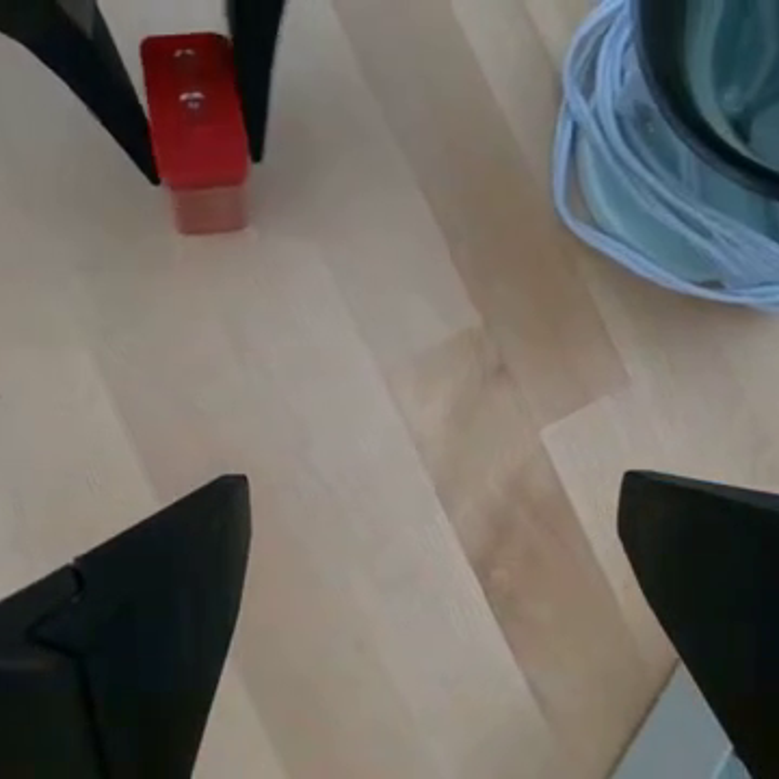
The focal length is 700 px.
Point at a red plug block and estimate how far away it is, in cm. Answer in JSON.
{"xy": [191, 74], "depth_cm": 20.9}
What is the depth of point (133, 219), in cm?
25.8
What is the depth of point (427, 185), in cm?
28.2
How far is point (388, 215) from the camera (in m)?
0.28
